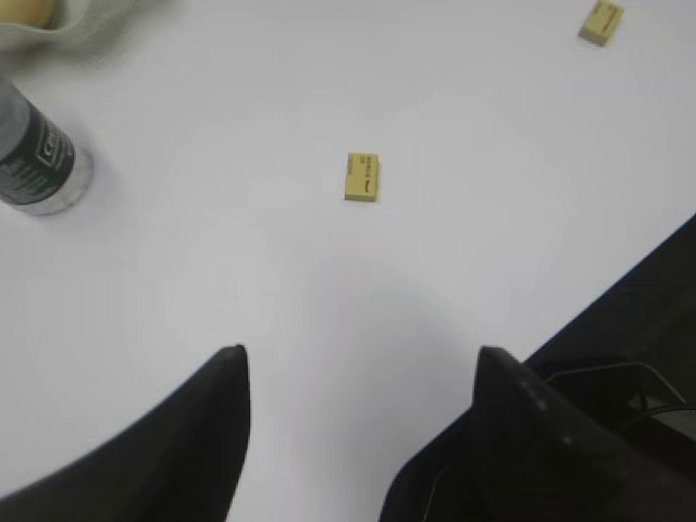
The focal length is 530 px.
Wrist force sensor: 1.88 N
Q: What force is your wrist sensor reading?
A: 1.88 N.
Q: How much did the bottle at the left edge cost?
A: I can't tell from the photo.
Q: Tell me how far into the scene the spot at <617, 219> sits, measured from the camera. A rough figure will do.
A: About 358 mm
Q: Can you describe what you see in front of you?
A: Two small yellow blocks lie on a white surface, with a dark-labelled container at the left, part of a pale bowl-like item in the top left corner, and dark gripper fingers at the bottom.
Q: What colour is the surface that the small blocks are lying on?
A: White.
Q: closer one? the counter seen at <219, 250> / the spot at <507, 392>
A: The spot at <507, 392>
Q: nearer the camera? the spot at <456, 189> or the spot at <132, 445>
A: The spot at <132, 445>
